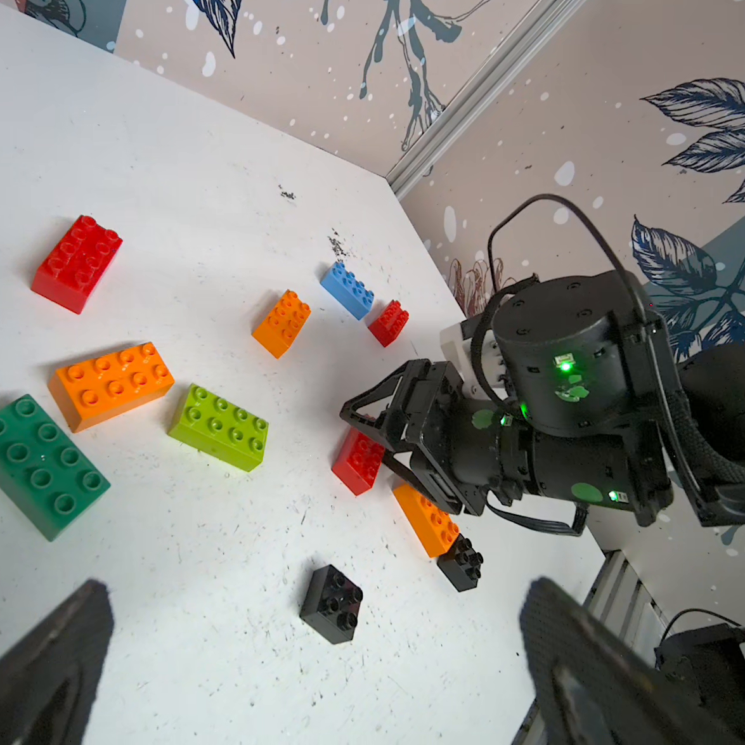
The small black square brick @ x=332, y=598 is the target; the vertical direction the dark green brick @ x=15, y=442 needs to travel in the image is down.
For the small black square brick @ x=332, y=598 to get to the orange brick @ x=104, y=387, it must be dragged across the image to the left.
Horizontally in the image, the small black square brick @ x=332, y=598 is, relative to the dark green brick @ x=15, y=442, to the right.
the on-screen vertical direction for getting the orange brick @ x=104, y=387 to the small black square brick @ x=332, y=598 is down
